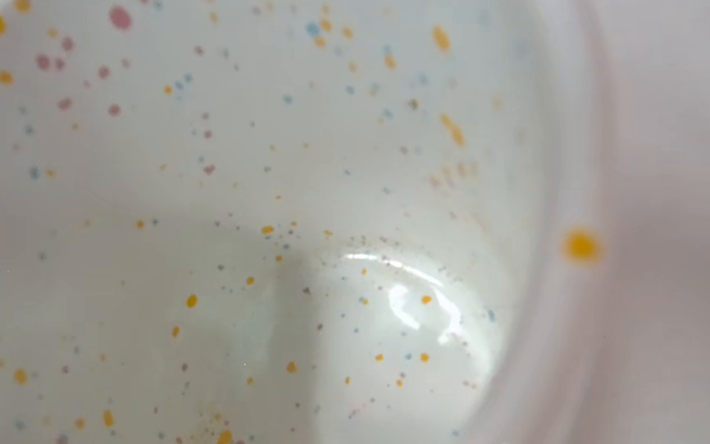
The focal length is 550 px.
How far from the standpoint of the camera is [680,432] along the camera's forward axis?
0.360 feet

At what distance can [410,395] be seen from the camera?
0.414ft

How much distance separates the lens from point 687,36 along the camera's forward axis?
157 millimetres

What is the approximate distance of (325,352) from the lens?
0.138m

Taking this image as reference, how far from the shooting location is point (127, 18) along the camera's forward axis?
3.43 inches

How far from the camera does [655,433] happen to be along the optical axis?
0.362 ft

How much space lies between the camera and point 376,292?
0.459 ft
